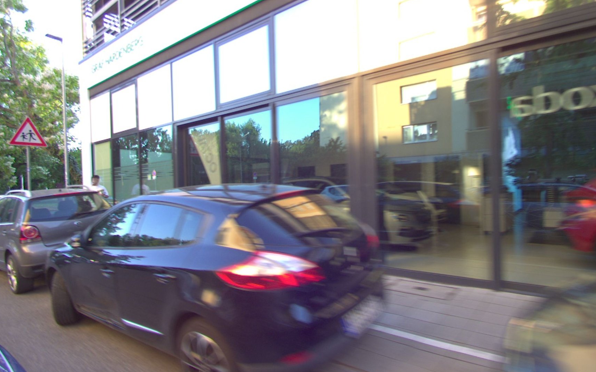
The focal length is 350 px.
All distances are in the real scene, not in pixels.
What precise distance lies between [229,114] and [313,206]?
5274mm

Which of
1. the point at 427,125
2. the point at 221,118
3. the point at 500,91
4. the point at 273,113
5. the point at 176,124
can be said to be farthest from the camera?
the point at 176,124

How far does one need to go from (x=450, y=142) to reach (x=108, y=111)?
1031 cm

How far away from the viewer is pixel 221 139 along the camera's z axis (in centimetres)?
767

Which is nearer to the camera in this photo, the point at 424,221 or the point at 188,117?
the point at 424,221

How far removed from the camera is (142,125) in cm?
947

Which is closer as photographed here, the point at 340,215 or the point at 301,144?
the point at 340,215

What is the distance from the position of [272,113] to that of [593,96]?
63.1 feet

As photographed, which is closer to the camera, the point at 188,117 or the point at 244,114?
the point at 244,114

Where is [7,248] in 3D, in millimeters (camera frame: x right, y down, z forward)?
(-4304, 908, 4882)

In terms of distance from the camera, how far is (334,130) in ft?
94.4

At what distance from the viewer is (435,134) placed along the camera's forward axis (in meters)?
4.79

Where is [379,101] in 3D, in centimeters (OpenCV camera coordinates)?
(121, -123, 526)

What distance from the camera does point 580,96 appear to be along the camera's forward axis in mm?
18170

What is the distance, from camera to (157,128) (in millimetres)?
9012

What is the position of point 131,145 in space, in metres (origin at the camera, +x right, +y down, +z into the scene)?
(-21.51, -5.05, 43.58)

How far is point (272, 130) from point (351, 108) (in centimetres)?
161

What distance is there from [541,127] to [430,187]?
46.4 ft

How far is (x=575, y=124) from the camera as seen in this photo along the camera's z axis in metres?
14.4

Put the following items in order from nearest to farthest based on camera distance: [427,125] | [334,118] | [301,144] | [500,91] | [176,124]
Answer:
[500,91] → [427,125] → [176,124] → [301,144] → [334,118]

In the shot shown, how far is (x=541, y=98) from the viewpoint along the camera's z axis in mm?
15500

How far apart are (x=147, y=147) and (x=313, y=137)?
31423 millimetres

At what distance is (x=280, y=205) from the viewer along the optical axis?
7.95 ft
